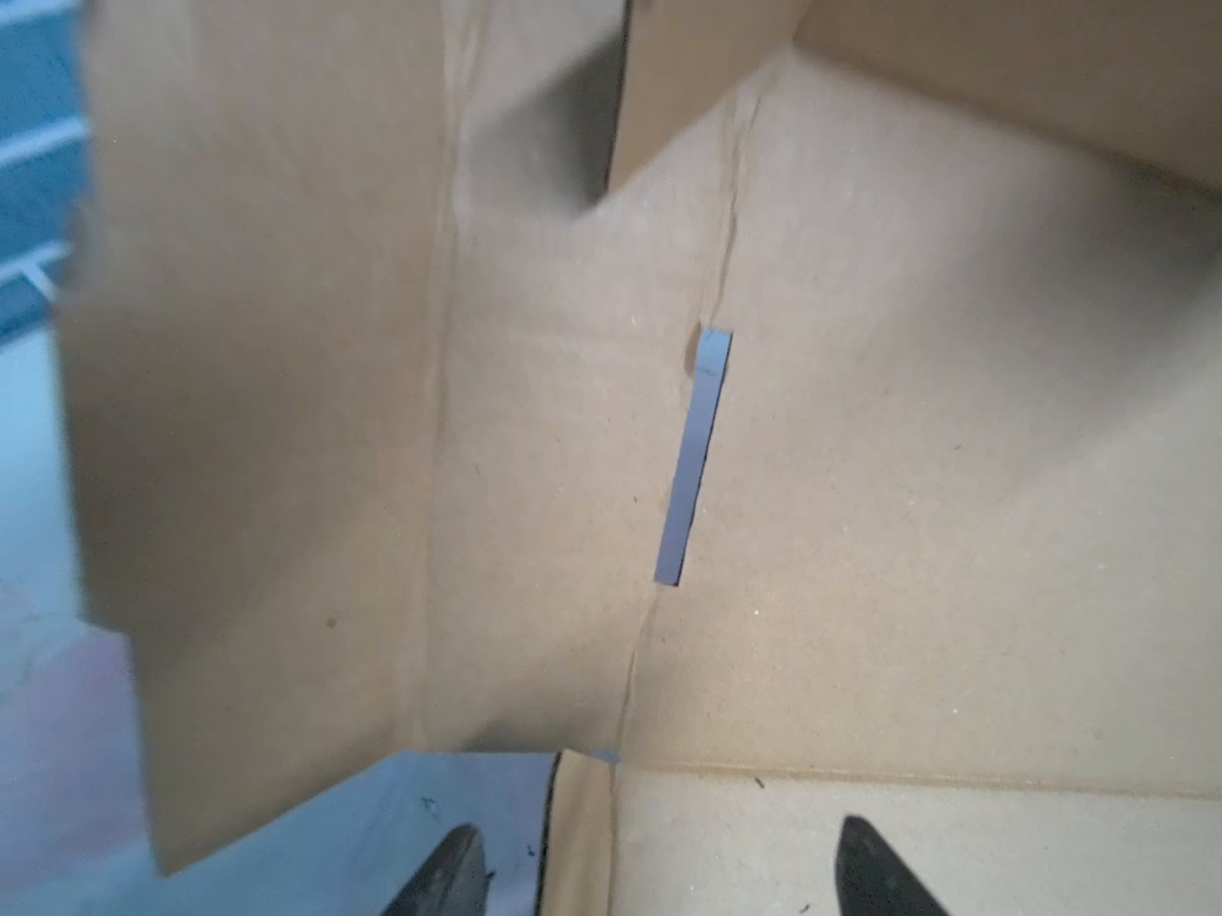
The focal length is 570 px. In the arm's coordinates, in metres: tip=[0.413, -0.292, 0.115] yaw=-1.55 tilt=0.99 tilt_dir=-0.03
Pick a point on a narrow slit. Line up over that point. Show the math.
Narrow slit: at (691, 463)
Going straight down, the gripper lands at: (623, 858)
Offset right in the picture ≈ 0.012 m
Offset up in the picture ≈ 0.079 m
Picture right, in the arm's axes = (cos(yaw), sin(yaw)) = (cos(-1.55), sin(-1.55)) = (0.021, -1.000)
Picture up, in the arm's axes = (-sin(yaw), cos(yaw)) = (1.000, 0.021)
Move = offset right · picture right + offset up · picture up = 0.012 · (0.021, -1.000) + 0.079 · (1.000, 0.021) = (0.079, -0.010) m
Target = tip + move = (0.413, -0.292) + (0.079, -0.010) = (0.492, -0.302) m
Length of the move = √(0.079² + (-0.010)²) = 0.080 m
Already lined up (within 0.02 m)? 0.080 ≥ 0.02, so no
